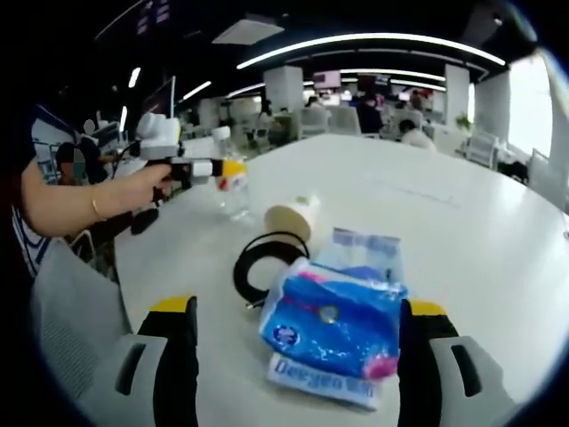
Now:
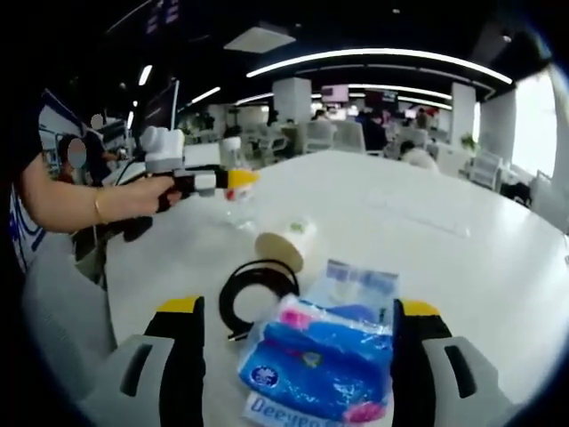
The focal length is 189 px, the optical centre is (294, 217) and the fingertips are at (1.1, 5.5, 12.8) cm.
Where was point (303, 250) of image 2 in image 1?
[310, 219]
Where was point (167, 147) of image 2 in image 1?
[164, 134]
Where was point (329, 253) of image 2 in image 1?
[334, 223]
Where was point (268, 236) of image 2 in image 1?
[277, 208]
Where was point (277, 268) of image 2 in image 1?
[287, 239]
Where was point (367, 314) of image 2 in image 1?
[374, 274]
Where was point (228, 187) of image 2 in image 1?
[222, 175]
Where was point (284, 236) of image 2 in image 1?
[292, 207]
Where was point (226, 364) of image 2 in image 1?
[245, 332]
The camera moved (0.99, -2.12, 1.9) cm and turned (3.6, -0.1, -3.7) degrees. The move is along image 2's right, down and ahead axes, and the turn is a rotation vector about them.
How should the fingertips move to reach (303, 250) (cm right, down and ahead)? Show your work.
Match in image 1: (310, 219)
Lens distortion: small
Corrected for the turn = (310, 219) rotated by (-3.6, 0.1, 3.7) degrees = (310, 232)
Disparity in y = 232 − 250 = -18 px
Pixels from centre = 232 − 217 = 15 px
Depth = (focal length × move down − pixels from centre × move ahead) / disparity = (189 × (-2.12) − 15 × 1.9) / (-18) = (-400.68 − 28.5) / (-18) = -429.18 / (-18) = 23.8 cm
Right of the camera = (x − centre x) × depth / focal length = (303 − 294) × 23.8 / 189 = 1.1 cm
Down from the camera = (y − centre y) × depth / focal length = (250 − 217) × 23.8 / 189 = 4.2 cm
From the fingertips = (right, down, depth) − fingertips = (1.1, 4.2, 23.8) − (1.1, 5.5, 12.8) = (0.0, -1.3, 11.0) cm
Between the fingers? no
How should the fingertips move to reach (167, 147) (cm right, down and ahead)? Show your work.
Match in image 1: (164, 134)
Lens distortion: too large to triangulate
Depth ≈ 21.7 cm
Right of the camera ≈ -18.6 cm
Down from the camera ≈ -10.3 cm
From the fingertips = (right, down, depth) − fingertips = (-18.6, -10.3, 21.7) − (1.1, 5.5, 12.8) = (-19.7, -15.8, 8.9) cm
Between the fingers? no
